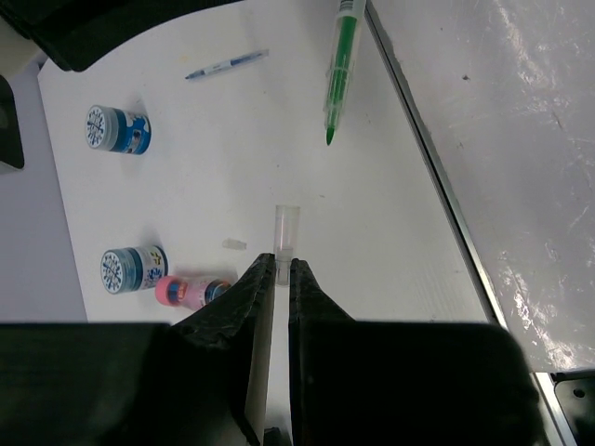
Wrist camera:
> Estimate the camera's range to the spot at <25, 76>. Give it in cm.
~79.5 cm
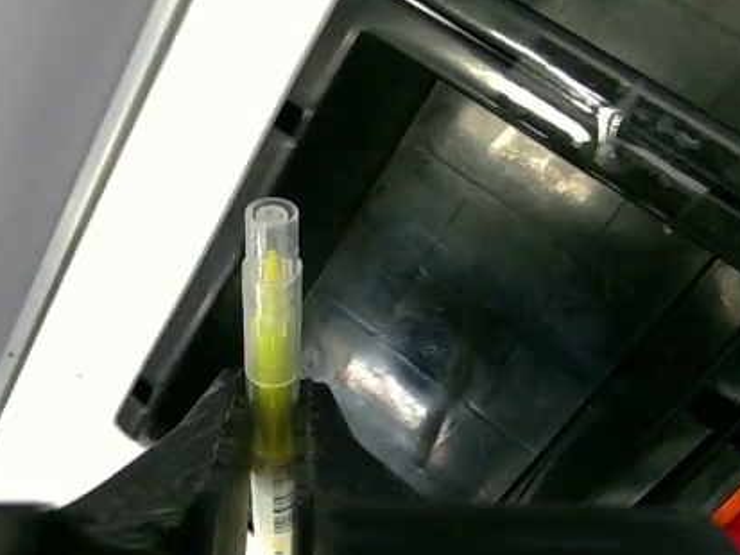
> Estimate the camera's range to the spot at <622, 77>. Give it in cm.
~14.6 cm
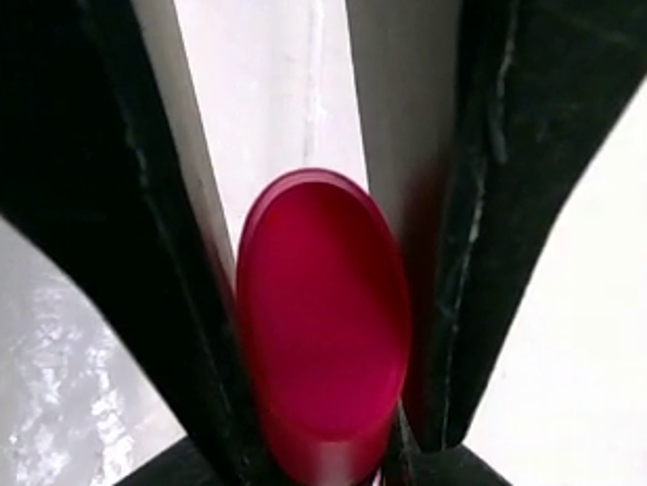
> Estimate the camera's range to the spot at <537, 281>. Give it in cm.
~49.4 cm
